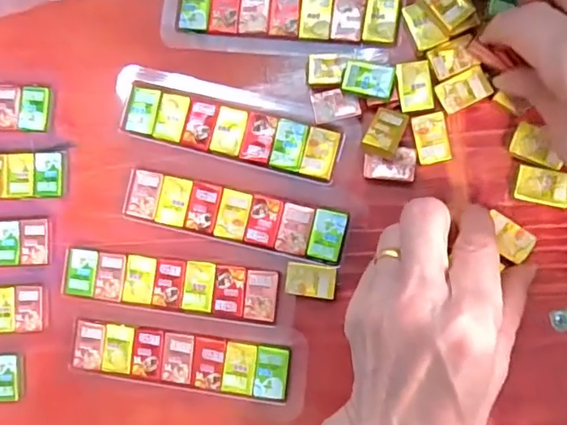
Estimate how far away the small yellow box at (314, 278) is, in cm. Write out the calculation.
Opposite edges: (285, 277), (336, 284)
True span ≈ 2.6 cm
Apparent span = √((336 − 285)² + (284 − 277)²) = 51 px
Focal length ≈ 500 px
Depth = focal length × true span / apparent span = 500 × 2.6 / 51 = 25.5 cm
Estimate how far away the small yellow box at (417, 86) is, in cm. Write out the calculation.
Opposite edges: (411, 62), (418, 111)
True span ≈ 2.6 cm
Apparent span = √((418 − 411)² + (111 − 62)²) = 49 px
Depth = focal length × true span / apparent span = 500 × 2.6 / 49 = 26.5 cm
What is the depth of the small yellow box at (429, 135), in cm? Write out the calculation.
Opposite edges: (426, 114), (436, 163)
True span ≈ 2.5 cm
Apparent span = √((436 − 426)² + (163 − 114)²) = 50 px
Depth = focal length × true span / apparent span = 500 × 2.5 / 50 = 25.0 cm
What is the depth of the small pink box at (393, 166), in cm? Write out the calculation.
Opposite edges: (363, 161), (416, 165)
True span ≈ 2.7 cm
Apparent span = √((416 − 363)² + (165 − 161)²) = 53 px
Depth = focal length × true span / apparent span = 500 × 2.7 / 53 = 25.5 cm
